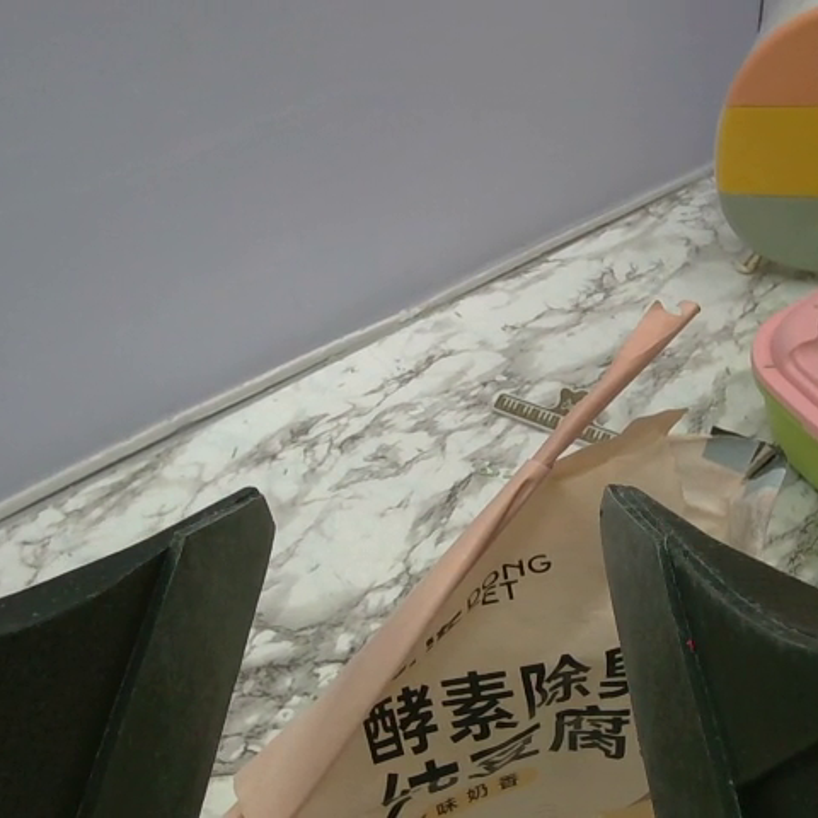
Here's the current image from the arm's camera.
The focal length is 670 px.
1. What is the lateral distance, with direction, from the gripper tips to the tan litter bag seen at 484,706? Give it in centimeters. Digits only. Positive means right.
1.3
2. what depth is the tan litter bag seen at 484,706 at
Give it in centimeters. Digits only.
21.4
